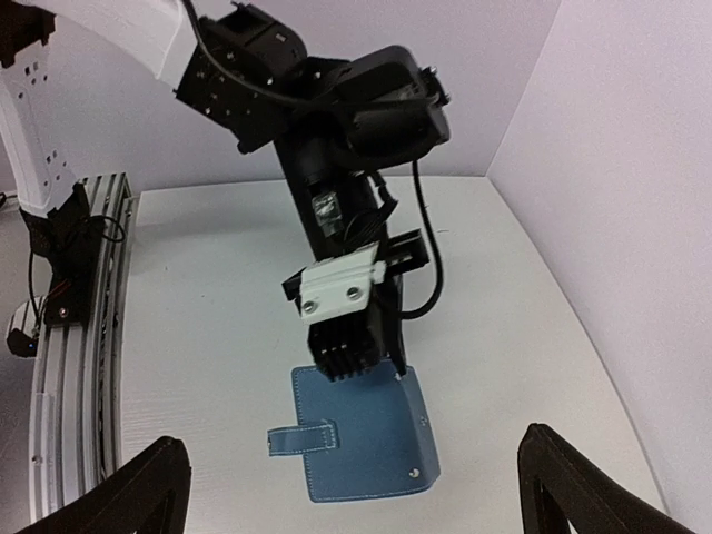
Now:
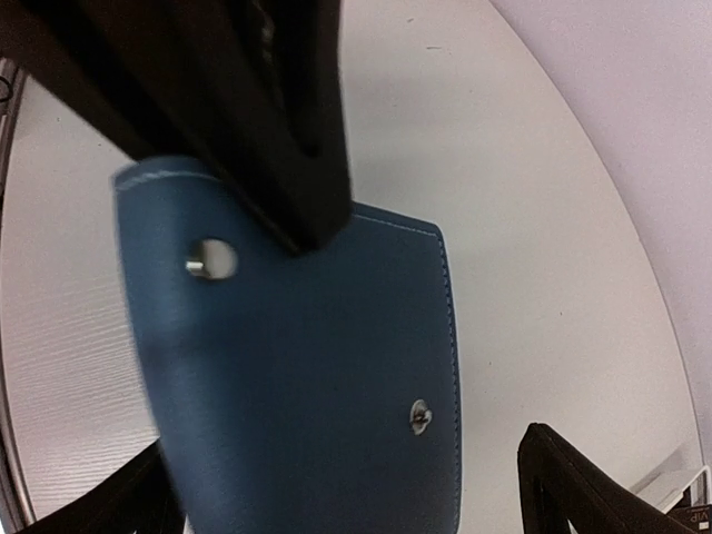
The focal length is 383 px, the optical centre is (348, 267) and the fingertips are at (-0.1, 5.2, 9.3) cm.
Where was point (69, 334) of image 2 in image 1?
[183, 426]
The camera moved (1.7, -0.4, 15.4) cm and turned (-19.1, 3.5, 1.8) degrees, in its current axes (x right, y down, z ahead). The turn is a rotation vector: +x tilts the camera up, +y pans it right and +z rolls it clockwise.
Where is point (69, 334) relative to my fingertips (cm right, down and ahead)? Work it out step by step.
Same point in image 1: (183, 426)
Lens distortion: too large to triangulate
Estimated depth ≈ 24.7 cm
Right of the camera ≈ -22.2 cm
Down from the camera ≈ 5.3 cm
From the fingertips = (right, down, depth) − fingertips = (-22.2, 5.3, 24.7) − (-0.1, 5.2, 9.3) = (-22.1, 0.1, 15.4) cm
Between the fingers? no
